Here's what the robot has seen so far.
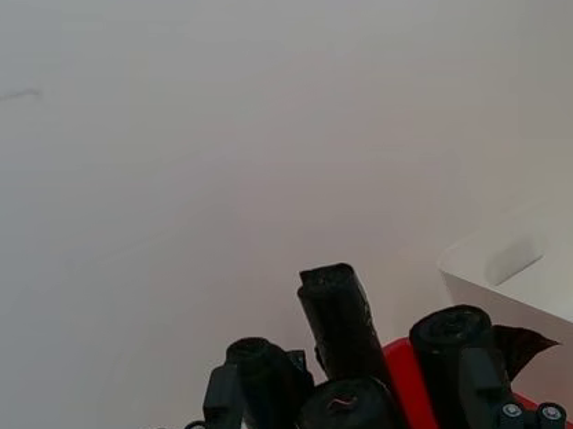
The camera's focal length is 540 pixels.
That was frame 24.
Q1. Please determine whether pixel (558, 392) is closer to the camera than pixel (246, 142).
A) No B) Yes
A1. B)

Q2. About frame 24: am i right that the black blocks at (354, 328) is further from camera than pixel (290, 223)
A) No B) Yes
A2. A)

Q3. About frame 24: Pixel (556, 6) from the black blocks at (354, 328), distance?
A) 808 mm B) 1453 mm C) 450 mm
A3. C)

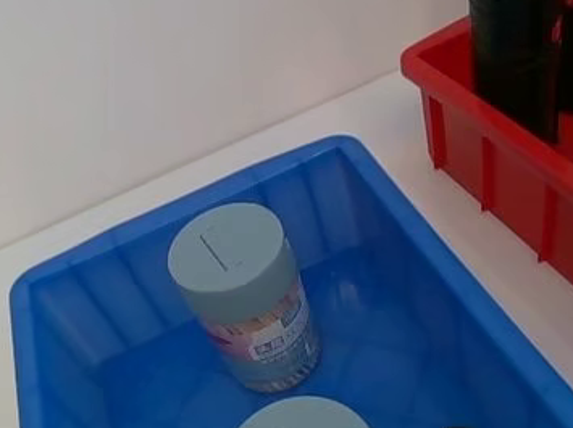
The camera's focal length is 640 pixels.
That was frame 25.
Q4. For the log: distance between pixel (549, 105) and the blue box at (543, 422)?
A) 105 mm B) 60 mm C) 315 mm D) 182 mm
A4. D)

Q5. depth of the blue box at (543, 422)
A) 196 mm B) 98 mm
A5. A)

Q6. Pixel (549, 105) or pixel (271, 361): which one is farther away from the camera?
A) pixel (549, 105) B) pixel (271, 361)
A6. A)

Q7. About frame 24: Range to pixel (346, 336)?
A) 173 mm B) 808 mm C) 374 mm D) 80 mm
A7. C)

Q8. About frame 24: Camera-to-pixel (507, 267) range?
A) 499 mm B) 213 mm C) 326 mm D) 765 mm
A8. A)

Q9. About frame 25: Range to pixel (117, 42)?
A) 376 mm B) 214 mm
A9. A)

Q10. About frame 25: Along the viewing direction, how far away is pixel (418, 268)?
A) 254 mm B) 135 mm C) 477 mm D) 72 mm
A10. A)

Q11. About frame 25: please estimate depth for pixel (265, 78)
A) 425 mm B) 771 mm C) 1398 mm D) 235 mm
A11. A)

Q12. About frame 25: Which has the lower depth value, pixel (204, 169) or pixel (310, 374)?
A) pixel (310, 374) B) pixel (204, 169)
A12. A)

